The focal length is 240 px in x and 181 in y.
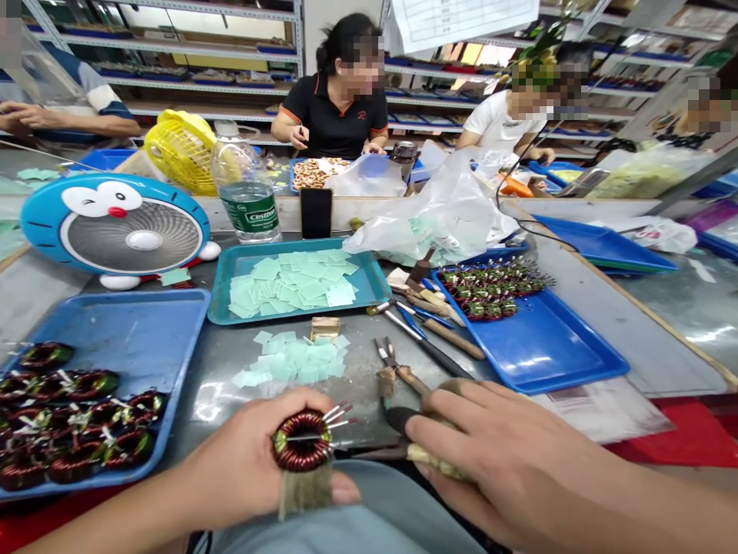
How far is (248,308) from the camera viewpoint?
44.3 cm

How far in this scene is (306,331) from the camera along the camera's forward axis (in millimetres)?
437

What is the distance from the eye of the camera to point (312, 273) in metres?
0.514

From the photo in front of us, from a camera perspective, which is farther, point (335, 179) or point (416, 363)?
point (335, 179)

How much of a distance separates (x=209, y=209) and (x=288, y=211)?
187 mm

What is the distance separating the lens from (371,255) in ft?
1.805

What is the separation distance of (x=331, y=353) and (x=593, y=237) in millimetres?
968

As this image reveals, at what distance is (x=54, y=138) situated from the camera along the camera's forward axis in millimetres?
820

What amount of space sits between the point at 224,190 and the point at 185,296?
0.270 metres

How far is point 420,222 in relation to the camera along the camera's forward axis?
0.587 m

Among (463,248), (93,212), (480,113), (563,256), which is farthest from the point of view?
(480,113)

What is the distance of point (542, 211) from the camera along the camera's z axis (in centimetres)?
77.0

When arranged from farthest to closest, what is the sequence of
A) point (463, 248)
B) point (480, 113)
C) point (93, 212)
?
point (480, 113) > point (463, 248) > point (93, 212)

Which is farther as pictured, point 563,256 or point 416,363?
point 563,256

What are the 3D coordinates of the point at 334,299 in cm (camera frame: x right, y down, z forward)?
(-7.2, 6.0, 48.0)

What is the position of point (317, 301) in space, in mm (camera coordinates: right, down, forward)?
(-103, 63, 471)

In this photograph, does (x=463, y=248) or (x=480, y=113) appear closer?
(x=463, y=248)

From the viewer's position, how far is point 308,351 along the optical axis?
40.5 centimetres

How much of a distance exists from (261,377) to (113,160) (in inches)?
45.02

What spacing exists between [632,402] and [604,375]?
0.190 ft

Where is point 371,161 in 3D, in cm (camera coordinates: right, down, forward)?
(0.3, -36.0, 57.1)

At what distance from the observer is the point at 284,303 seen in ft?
1.509

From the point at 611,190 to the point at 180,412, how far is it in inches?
52.06
